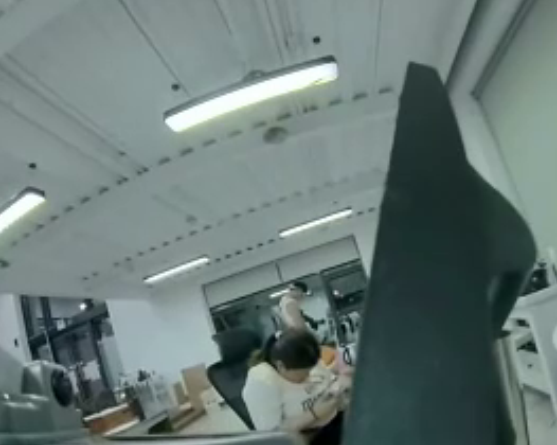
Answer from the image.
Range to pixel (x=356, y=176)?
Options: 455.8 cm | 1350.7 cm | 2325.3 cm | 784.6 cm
455.8 cm
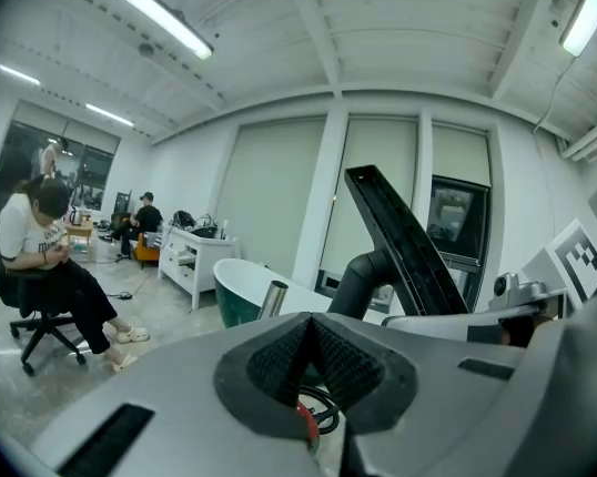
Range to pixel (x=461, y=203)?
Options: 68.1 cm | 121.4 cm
121.4 cm
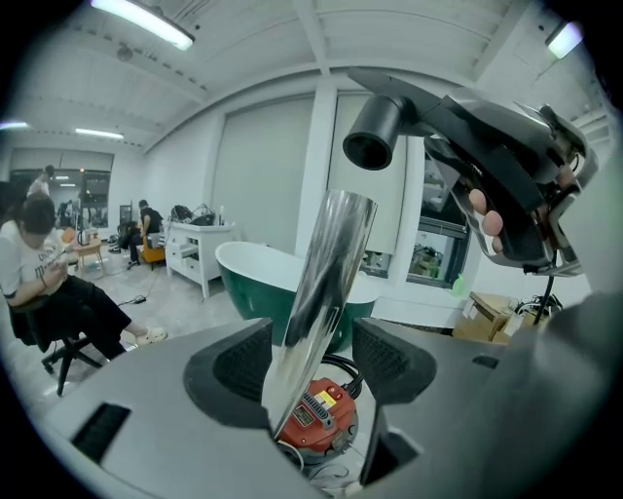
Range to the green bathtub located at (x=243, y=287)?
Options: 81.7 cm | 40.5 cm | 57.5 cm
81.7 cm
